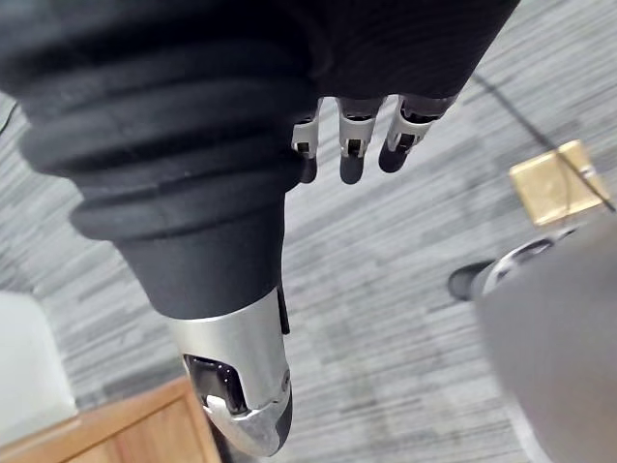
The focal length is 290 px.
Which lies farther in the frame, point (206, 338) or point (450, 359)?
point (450, 359)

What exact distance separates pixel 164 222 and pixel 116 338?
1026 millimetres

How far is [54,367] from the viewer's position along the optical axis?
96.9cm

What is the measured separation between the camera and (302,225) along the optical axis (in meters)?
0.683

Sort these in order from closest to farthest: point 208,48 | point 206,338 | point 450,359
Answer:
1. point 208,48
2. point 206,338
3. point 450,359

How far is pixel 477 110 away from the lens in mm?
583

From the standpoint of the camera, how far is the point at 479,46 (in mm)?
65

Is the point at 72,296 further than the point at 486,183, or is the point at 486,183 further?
the point at 72,296

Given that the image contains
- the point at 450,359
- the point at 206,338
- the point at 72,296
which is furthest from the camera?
the point at 72,296

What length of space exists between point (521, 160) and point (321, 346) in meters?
0.535

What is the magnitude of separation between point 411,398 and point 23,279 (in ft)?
4.691

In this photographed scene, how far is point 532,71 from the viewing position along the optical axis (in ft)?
1.790

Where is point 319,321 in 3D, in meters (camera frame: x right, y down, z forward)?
(0.025, 0.201, 0.646)

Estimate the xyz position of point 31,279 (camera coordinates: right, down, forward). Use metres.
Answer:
(-1.063, 0.184, 1.071)

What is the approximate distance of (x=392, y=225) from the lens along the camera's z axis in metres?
0.615

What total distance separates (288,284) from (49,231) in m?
0.994

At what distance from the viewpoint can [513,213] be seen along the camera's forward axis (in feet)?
1.779

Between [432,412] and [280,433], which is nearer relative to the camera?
[280,433]

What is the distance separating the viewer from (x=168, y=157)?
0.149 ft

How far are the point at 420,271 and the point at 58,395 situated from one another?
1.254 meters

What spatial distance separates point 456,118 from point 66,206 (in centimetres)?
124.6

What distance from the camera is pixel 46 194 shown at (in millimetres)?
1084

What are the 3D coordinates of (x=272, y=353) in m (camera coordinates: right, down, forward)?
(-0.008, 0.028, 0.066)
